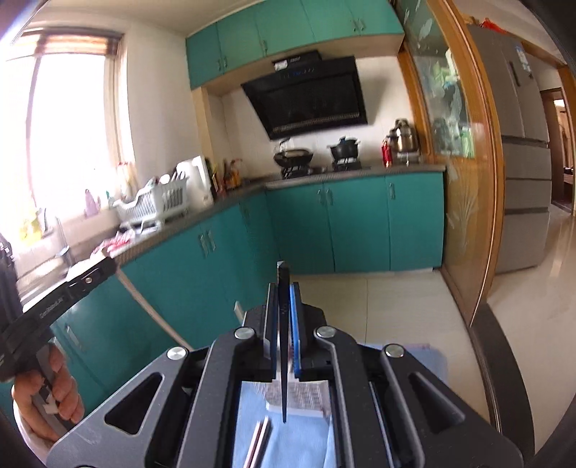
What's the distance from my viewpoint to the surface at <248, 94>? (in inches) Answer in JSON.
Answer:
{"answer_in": 59.7}
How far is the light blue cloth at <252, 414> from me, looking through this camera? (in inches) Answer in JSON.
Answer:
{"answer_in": 13.3}
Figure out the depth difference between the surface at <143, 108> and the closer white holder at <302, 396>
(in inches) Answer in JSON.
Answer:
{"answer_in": 32.1}
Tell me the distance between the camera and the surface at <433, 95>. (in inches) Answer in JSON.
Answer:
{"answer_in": 40.9}
